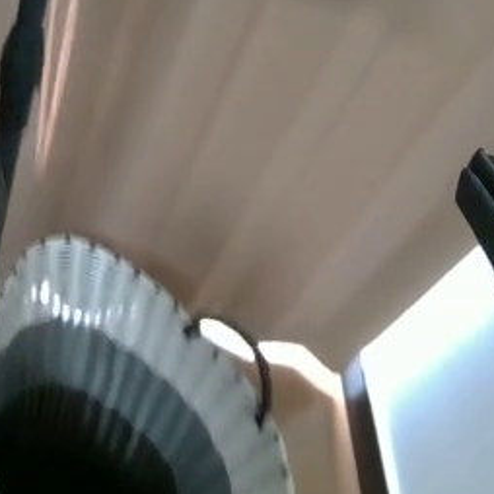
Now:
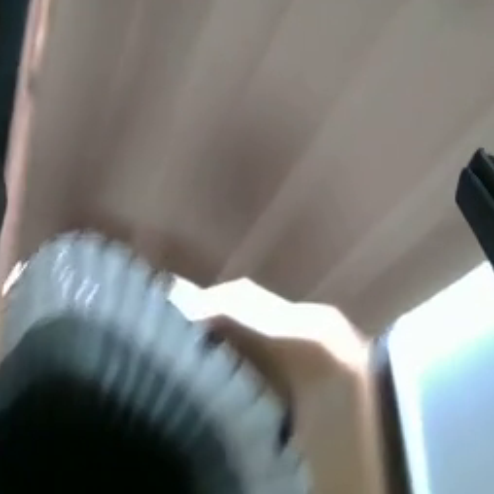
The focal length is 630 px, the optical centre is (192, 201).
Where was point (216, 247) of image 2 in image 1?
[189, 273]
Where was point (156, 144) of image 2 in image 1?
[137, 168]
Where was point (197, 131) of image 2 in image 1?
[174, 153]
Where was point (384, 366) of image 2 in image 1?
[359, 391]
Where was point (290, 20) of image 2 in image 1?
[253, 45]
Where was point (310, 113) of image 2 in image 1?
[274, 134]
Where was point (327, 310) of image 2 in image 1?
[293, 346]
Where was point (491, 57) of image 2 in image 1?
[427, 77]
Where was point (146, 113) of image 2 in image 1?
[128, 136]
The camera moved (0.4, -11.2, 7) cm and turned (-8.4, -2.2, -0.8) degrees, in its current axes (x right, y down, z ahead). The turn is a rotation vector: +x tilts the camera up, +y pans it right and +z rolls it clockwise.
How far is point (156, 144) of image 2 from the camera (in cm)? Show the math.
In image 1: (137, 168)
Lens distortion: small
Corrected for the turn = (137, 168) rotated by (8.4, 2.2, 0.8) degrees = (162, 74)
Shift in y = 74 − 144 = -70 px
Pixels from centre = 74 − 201 = -127 px
Depth = (focal length × move down − pixels from centre × move ahead) ÷ shift = (630 × (-11.2) − (-127) × 7) ÷ (-70) = (-7056 − (-889)) ÷ (-70) = -6167 ÷ (-70) = 88.1 cm
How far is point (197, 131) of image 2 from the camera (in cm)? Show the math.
In image 1: (174, 153)
Lens distortion: small
Corrected for the turn = (174, 153) rotated by (8.4, 2.2, 0.8) degrees = (199, 58)
Shift in y = 58 − 131 = -73 px
Pixels from centre = 58 − 201 = -143 px
Depth = (focal length × move down − pixels from centre × move ahead) ÷ shift = (630 × (-11.2) − (-143) × 7) ÷ (-73) = (-7056 − (-1001)) ÷ (-73) = -6055 ÷ (-73) = 82.9 cm
